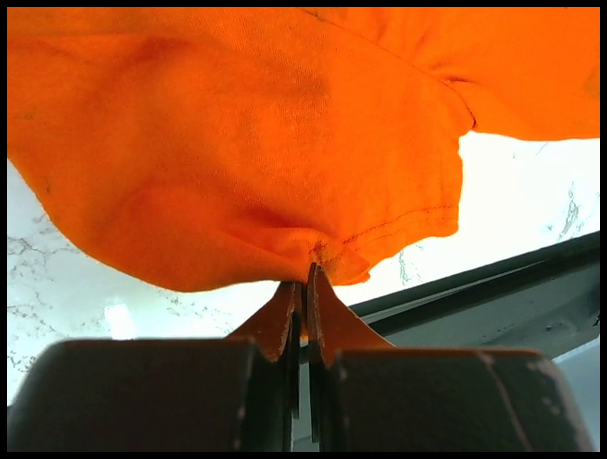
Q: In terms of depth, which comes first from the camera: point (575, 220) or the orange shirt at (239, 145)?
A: The orange shirt at (239, 145)
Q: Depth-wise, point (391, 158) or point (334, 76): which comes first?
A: Point (334, 76)
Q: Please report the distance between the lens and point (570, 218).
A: About 0.259m
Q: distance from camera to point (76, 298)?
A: About 0.138m
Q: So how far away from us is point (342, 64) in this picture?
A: About 0.132m
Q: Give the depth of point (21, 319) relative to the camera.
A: About 0.133m
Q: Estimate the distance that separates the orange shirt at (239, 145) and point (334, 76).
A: About 0.043m
